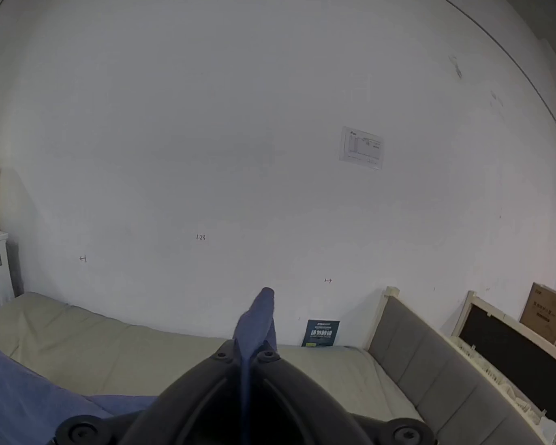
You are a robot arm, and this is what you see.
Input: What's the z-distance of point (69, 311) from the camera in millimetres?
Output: 766
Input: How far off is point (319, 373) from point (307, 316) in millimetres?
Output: 270
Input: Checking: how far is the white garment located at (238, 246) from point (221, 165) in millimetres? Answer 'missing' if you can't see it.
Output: missing
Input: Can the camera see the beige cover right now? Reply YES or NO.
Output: YES
